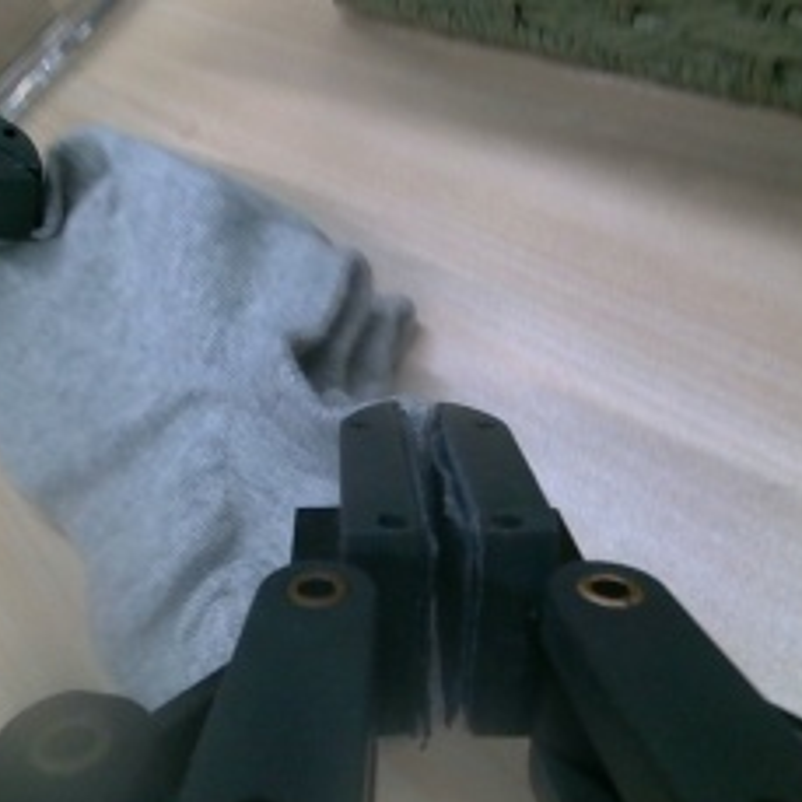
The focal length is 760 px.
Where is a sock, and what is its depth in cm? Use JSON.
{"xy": [173, 369], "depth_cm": 13.6}
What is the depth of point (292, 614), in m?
0.062
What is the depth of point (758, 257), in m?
0.129
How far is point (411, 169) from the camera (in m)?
0.169
